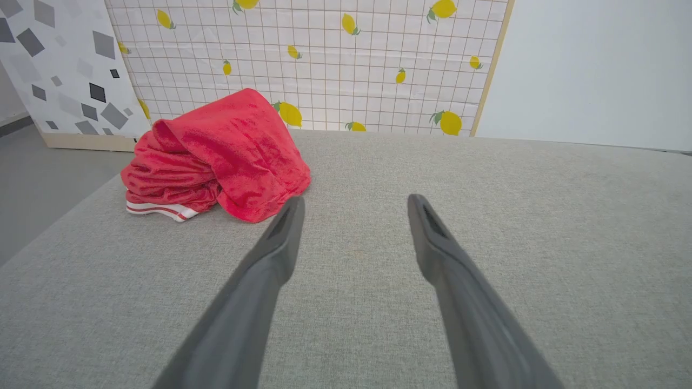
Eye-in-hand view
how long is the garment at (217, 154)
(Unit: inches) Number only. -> 6.9
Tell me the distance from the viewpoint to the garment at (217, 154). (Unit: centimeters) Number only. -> 23.9
